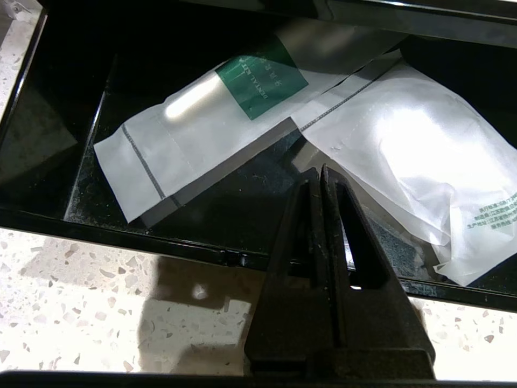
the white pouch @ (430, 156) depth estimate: 12.2 cm
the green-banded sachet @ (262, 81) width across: 2.8 cm
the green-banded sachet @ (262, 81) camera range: 13.8 cm
